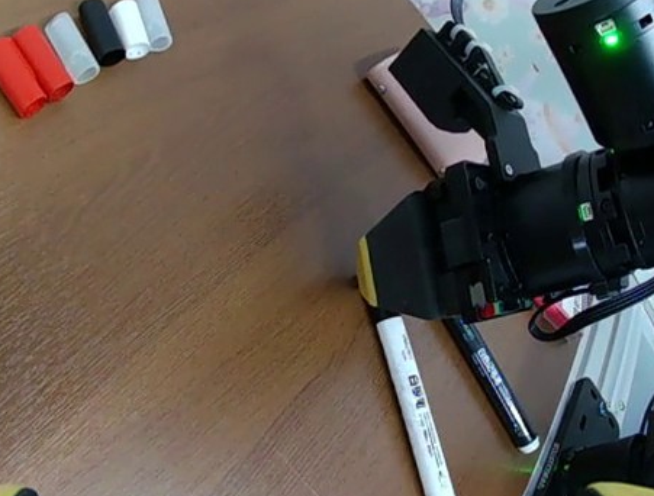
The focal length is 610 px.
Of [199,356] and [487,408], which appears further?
[487,408]

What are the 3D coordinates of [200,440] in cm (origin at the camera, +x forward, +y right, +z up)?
(24.6, -5.3, -8.1)

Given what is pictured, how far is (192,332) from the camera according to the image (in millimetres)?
264

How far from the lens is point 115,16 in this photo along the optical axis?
28.9 cm

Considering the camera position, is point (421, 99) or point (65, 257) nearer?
point (65, 257)

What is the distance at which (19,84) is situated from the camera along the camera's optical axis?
0.236 metres

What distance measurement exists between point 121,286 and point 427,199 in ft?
0.462

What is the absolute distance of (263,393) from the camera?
0.900ft

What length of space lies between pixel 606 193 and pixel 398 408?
16.1 cm

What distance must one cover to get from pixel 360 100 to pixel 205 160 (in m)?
0.145

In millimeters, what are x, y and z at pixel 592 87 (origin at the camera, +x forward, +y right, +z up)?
(199, 96, 56)

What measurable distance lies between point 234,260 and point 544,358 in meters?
0.258

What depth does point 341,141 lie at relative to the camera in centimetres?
37.8

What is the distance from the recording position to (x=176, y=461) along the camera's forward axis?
235 millimetres

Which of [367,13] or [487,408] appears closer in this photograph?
[487,408]

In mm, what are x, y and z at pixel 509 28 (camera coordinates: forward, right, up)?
(559, 182, 216)

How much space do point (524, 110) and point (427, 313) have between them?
0.390 metres

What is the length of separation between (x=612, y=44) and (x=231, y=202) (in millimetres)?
196

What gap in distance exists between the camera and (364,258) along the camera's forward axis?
0.986ft

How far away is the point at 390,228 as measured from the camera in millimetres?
286

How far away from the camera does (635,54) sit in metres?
0.182

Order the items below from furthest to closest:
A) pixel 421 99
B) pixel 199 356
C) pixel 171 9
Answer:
pixel 171 9 > pixel 421 99 > pixel 199 356

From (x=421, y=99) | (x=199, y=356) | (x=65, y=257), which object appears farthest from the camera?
(x=421, y=99)
